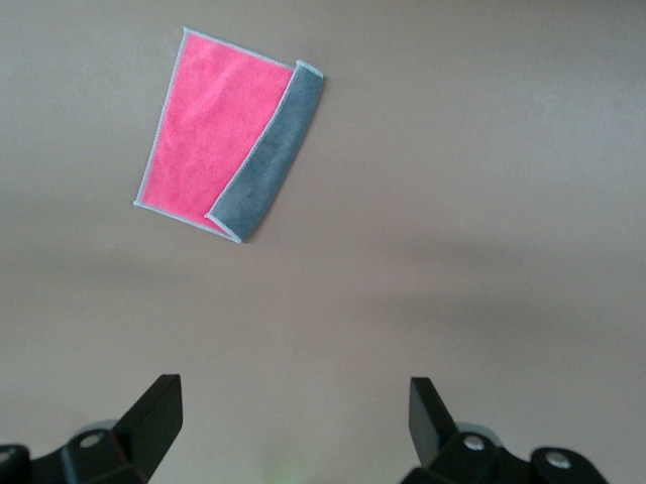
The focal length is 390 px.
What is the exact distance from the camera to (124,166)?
531mm

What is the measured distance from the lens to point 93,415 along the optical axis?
625 mm

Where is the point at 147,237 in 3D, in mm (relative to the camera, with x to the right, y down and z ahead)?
(-253, -9, 553)

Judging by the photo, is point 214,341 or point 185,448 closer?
point 214,341

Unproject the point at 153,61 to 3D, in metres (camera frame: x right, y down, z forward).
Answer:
(-0.221, -0.235, 0.498)

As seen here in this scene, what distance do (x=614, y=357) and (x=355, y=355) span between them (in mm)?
388

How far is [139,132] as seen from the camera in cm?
52.0

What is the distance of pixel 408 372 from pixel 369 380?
0.060 meters

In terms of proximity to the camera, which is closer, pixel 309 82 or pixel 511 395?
pixel 309 82

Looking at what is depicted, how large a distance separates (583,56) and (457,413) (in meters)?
0.529

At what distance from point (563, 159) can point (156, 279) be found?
1.931 ft

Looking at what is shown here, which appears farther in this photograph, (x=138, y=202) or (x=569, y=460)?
(x=138, y=202)

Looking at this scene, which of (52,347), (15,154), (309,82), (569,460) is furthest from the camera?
(52,347)

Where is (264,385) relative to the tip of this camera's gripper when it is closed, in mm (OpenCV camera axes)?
(-83, 161, 440)

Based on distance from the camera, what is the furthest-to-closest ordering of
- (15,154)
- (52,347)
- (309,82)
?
1. (52,347)
2. (15,154)
3. (309,82)

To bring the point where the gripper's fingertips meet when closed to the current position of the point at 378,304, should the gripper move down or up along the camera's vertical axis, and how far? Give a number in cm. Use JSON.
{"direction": "down", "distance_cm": 2.8}

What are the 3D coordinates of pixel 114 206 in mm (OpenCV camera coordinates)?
(-295, -52, 543)

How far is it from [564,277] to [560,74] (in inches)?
10.83

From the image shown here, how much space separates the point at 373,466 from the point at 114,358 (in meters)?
0.448

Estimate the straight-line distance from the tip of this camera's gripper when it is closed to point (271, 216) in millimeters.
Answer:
397

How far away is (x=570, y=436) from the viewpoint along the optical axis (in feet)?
2.012

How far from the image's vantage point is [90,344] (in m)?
0.594

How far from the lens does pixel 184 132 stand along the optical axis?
520 millimetres

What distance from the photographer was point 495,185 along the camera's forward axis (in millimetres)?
525

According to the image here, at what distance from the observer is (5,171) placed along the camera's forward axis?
53.5 centimetres

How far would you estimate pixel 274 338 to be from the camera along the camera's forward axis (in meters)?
0.585

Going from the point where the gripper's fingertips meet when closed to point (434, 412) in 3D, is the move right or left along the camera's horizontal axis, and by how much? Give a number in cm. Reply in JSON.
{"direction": "right", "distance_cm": 4.5}
